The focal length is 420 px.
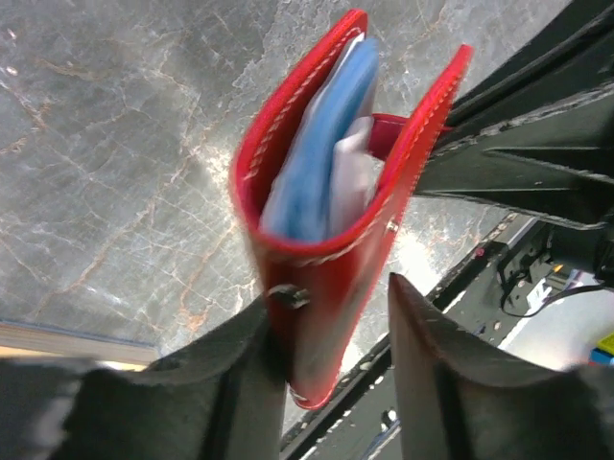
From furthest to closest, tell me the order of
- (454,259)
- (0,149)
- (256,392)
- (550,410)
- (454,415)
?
(454,259)
(0,149)
(256,392)
(454,415)
(550,410)

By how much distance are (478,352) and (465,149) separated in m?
0.078

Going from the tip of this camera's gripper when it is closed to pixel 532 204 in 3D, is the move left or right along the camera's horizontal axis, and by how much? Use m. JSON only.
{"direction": "right", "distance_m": 0.071}

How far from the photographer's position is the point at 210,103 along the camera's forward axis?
0.820 feet

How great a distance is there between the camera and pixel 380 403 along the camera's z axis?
1.280ft

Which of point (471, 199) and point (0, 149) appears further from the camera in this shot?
point (0, 149)

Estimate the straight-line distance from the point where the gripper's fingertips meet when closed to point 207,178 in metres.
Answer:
0.141

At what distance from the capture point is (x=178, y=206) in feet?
0.837

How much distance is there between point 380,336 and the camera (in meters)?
0.371

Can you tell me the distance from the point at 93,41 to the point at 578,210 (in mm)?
234

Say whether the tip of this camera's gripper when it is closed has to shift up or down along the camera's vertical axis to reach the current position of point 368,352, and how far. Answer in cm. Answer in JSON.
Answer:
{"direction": "down", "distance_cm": 9.0}

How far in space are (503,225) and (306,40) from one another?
0.290 m

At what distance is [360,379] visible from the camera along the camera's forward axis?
1.216 feet

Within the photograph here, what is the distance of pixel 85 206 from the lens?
0.231m

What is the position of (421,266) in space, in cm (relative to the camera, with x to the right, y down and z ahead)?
(10.6, 3.4, 37.6)

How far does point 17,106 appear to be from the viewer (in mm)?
207

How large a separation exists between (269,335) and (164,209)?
175 millimetres

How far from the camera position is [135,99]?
230 mm

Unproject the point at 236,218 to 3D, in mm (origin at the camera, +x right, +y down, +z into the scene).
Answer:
(-45, -7, 275)

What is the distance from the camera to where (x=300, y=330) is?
0.099 metres

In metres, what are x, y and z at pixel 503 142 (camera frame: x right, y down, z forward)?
(0.065, -0.029, 0.131)

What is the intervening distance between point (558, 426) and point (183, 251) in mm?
248

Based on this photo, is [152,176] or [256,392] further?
[152,176]

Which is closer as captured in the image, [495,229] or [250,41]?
[250,41]

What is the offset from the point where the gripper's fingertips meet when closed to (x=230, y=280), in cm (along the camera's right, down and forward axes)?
(-6.3, 1.5, 13.5)

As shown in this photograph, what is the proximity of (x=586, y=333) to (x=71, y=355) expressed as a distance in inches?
26.69

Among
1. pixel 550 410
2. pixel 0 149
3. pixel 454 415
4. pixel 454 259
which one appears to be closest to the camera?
pixel 550 410
